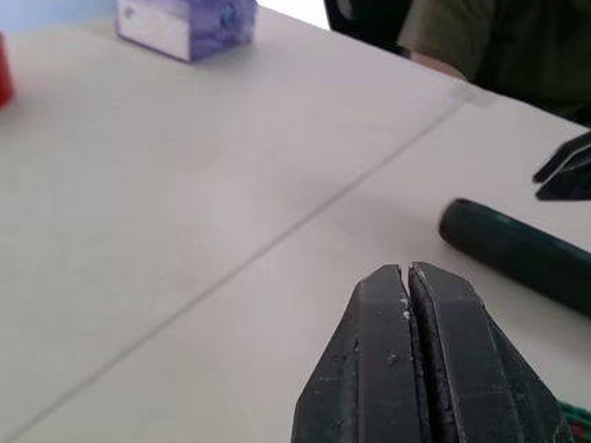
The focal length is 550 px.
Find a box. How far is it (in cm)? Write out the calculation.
Pixel: (188, 17)
Edge pixels: (116, 17), (255, 17)
Size in pixels = 255 - 116 = 139 px
Real size ~ 15.2 cm
Depth = focal length * real size / size in pixels = 550 * 15.2 / 139 = 60.1 cm
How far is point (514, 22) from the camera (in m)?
0.851
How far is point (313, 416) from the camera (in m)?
0.064
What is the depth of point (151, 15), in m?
0.569
